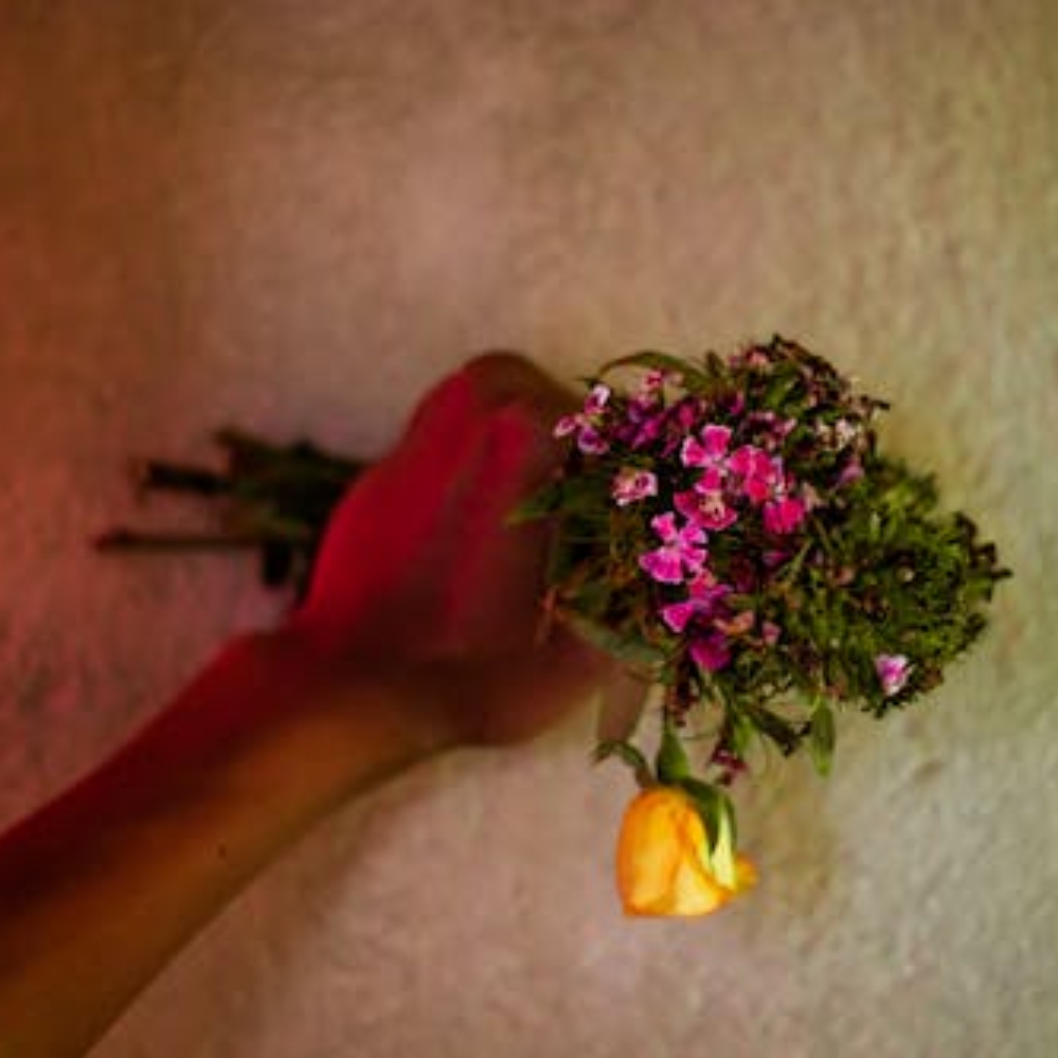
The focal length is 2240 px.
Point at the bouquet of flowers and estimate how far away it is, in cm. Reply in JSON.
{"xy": [700, 579], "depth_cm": 55.6}
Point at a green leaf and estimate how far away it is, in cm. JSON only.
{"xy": [659, 366], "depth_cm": 59.9}
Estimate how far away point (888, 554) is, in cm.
56.7
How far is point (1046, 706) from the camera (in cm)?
84.6
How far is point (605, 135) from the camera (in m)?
0.812
